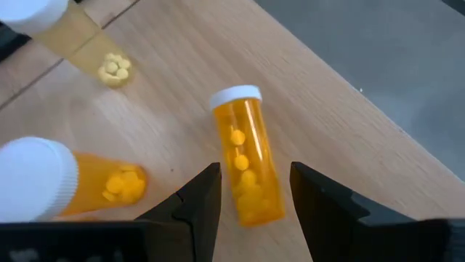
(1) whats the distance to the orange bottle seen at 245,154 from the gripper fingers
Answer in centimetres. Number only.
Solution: 1.0
